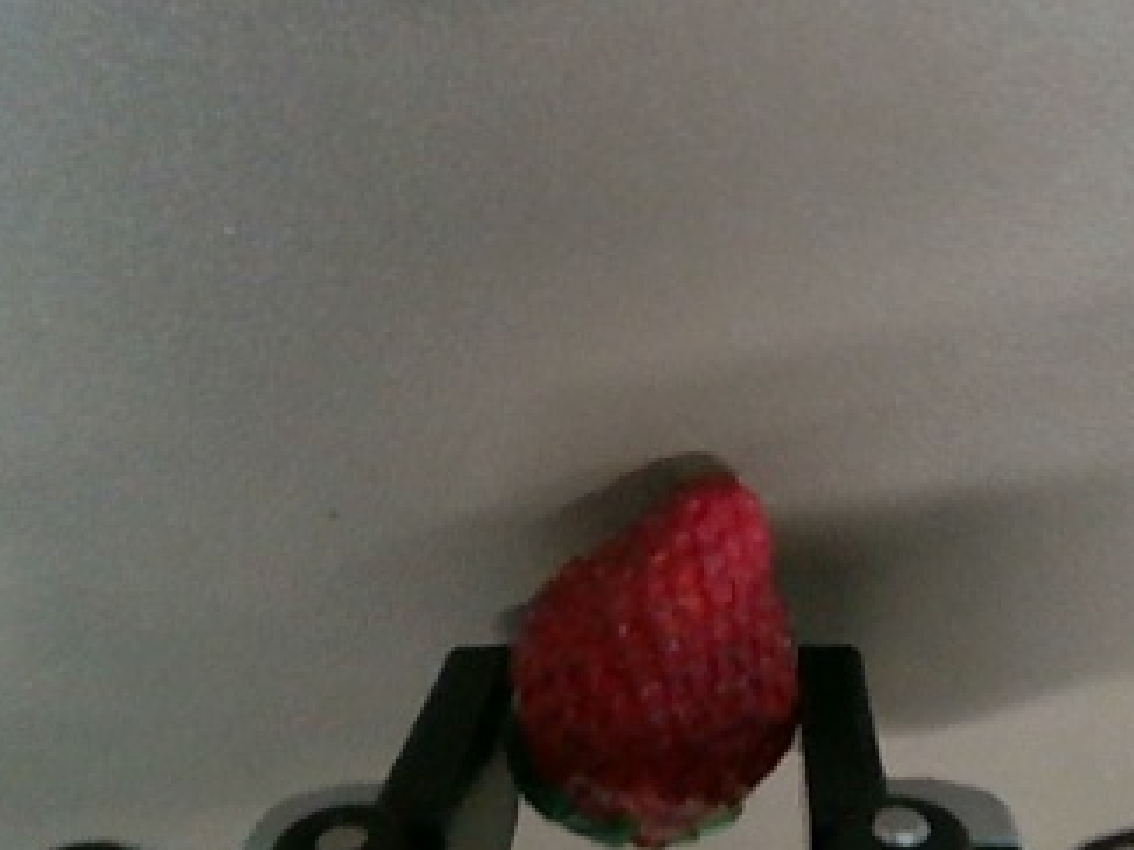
The strawberry appears at a camera distance of 0.137m.
A gripper closing on the strawberry needs an opening of about 0.030m.
